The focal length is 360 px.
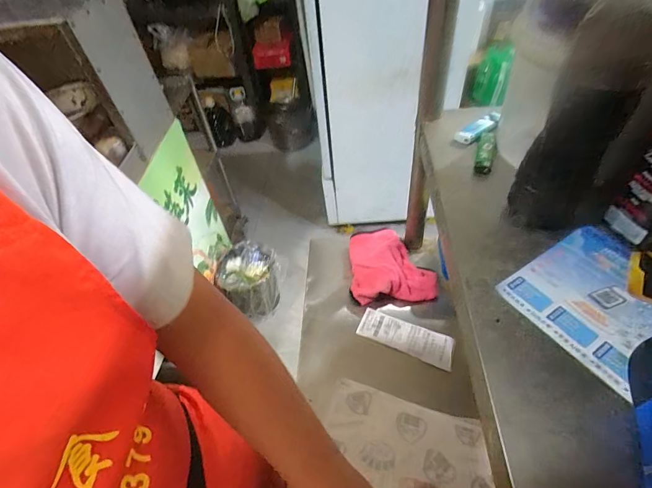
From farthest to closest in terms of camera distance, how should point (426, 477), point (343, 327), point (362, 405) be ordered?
point (343, 327), point (362, 405), point (426, 477)

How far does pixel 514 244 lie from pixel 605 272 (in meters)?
0.078

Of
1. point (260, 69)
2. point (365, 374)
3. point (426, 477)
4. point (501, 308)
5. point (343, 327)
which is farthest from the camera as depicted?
point (260, 69)

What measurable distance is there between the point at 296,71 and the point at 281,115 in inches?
9.85

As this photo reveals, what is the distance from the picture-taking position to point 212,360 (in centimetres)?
34.7

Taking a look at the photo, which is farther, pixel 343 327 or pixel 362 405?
pixel 343 327

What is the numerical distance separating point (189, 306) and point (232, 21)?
1820 millimetres

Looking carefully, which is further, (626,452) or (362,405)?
(362,405)

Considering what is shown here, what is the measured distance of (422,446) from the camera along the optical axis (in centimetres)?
46.9

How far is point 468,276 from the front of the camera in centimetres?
34.8

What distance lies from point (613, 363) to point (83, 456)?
1.253ft

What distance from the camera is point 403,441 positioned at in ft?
1.558

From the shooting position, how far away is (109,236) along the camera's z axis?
0.786 feet

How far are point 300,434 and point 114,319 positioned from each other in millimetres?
208

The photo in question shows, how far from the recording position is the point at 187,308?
34.3 cm

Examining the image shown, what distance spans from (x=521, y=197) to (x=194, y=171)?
1.093 m

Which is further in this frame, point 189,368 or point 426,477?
point 426,477

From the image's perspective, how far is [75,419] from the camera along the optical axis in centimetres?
22.0

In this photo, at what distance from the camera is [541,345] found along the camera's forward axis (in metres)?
0.291

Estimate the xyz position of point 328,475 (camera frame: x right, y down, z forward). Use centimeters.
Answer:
(0.3, 21.7, 33.3)

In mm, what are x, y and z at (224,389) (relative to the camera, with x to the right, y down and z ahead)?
(-100, 143, 348)

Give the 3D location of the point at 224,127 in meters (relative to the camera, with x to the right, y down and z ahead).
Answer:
(-0.596, -0.683, 2.082)

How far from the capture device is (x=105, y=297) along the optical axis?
21.2 centimetres
